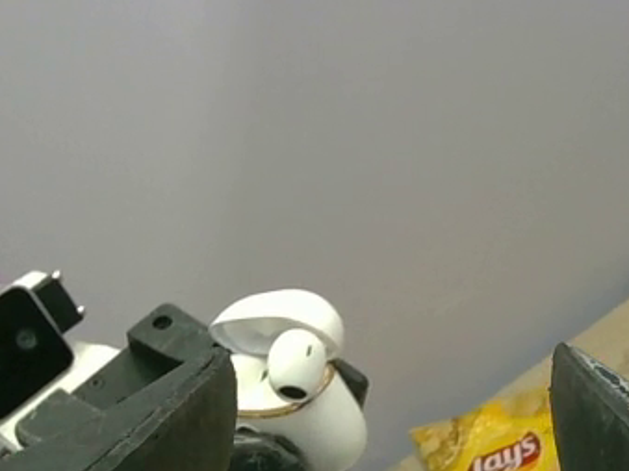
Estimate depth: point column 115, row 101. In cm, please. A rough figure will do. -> Roughly 66 centimetres.
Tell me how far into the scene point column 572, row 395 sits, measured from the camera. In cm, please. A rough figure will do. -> The depth is 12 centimetres.
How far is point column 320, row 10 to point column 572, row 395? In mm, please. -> roughly 627 millimetres
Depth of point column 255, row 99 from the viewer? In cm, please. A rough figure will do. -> Approximately 70 centimetres.
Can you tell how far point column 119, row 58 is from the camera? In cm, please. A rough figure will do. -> 65 centimetres from the camera.
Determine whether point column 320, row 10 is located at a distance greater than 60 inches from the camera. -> no
